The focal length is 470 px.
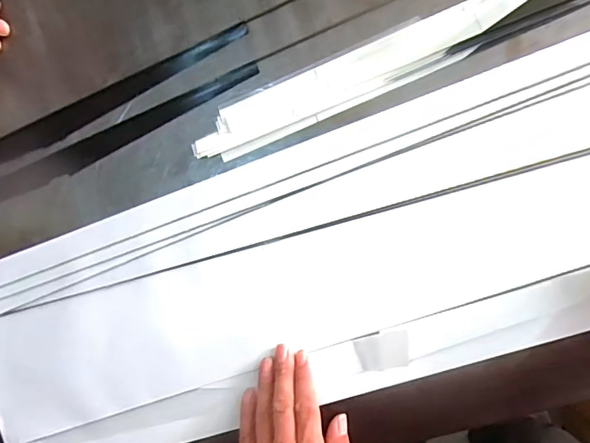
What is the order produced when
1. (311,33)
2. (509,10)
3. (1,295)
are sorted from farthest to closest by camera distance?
(1,295)
(311,33)
(509,10)

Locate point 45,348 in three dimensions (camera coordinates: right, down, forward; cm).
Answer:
(-26.2, 13.3, 50.3)

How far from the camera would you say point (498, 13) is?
15.64 inches

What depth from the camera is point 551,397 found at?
0.450 metres

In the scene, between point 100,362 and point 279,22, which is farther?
point 100,362

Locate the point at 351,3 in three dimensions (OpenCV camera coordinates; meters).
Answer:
(0.053, -0.202, 0.437)

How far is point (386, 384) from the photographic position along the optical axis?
1.396ft

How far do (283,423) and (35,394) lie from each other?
0.277 metres

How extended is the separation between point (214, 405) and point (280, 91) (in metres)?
0.311

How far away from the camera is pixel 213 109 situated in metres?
0.455

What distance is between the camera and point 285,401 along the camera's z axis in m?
0.423

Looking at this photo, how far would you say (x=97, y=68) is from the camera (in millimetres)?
469

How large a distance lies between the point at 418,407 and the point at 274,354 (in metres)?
0.156

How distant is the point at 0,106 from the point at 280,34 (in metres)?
0.294

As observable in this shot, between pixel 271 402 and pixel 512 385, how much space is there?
23.6 centimetres

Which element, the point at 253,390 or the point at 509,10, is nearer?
the point at 509,10

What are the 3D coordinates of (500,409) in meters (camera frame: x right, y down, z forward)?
(0.203, 0.186, 0.469)

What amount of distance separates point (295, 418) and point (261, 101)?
11.48 inches

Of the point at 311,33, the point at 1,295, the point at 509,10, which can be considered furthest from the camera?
the point at 1,295

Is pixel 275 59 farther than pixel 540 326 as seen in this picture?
Yes

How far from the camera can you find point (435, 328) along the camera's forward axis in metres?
0.421

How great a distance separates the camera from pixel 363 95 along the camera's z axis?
434 mm

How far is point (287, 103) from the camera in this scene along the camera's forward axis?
1.466 ft
